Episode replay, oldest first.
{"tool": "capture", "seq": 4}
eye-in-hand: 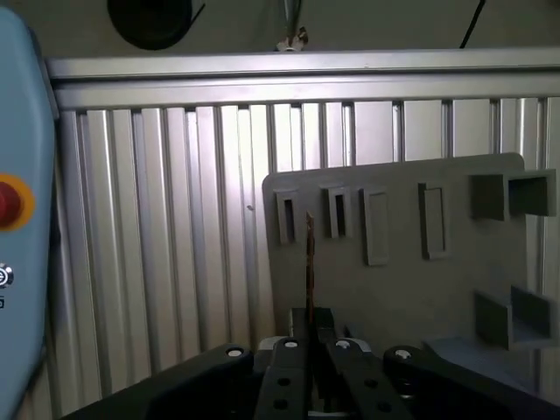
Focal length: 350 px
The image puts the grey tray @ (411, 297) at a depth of 10.7 in.
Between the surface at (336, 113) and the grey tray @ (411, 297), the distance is 6.1 in.
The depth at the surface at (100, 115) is 10.0 in.
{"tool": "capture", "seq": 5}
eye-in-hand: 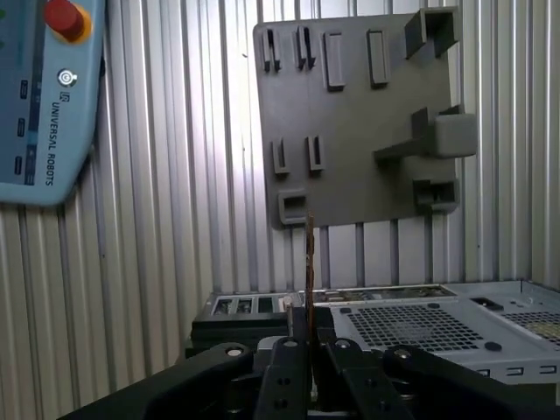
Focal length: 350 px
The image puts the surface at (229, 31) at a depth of 14.1 in.
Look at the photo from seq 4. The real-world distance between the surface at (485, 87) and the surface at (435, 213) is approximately 4.3 in.
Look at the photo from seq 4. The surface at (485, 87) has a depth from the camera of 10.6 in.
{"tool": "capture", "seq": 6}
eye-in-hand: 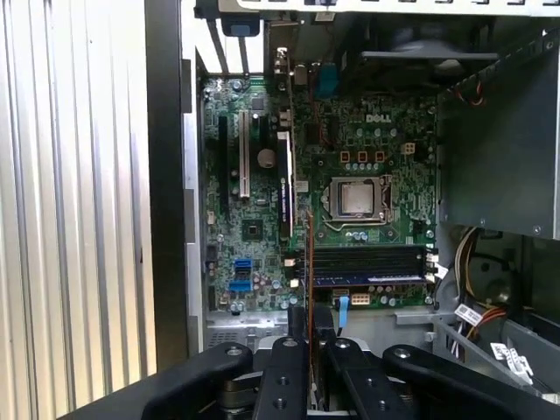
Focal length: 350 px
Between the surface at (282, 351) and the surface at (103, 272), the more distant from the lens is the surface at (103, 272).
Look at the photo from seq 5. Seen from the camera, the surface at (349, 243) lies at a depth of 14.9 in.
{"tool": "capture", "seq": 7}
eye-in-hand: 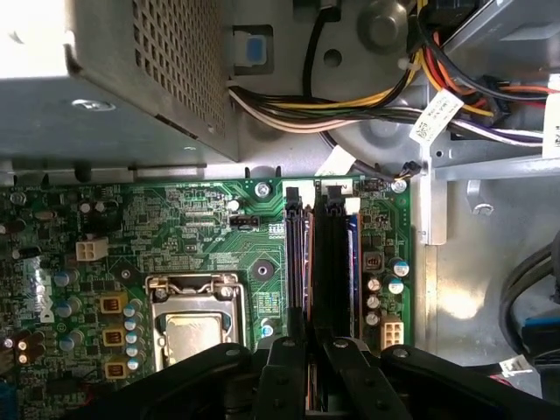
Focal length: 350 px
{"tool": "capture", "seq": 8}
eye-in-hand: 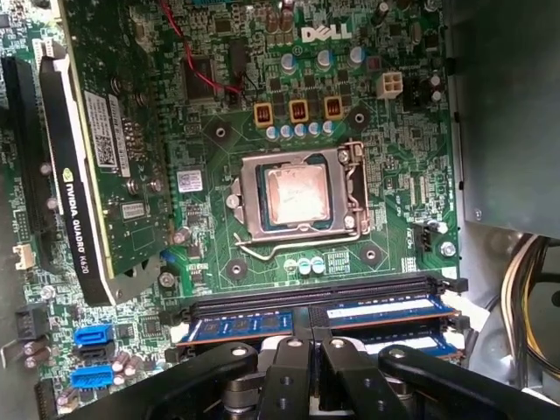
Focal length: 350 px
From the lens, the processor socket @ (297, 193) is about 7.3 in away.
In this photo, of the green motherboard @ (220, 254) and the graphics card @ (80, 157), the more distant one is the green motherboard.
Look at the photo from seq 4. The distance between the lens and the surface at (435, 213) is 10.2 in.
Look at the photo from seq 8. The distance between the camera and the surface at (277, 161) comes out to 7.3 in.
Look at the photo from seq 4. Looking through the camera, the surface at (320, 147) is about 10.4 in away.
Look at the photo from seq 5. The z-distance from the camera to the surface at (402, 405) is 3.2 in.
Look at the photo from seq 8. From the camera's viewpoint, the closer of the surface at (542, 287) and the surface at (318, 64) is the surface at (318, 64).
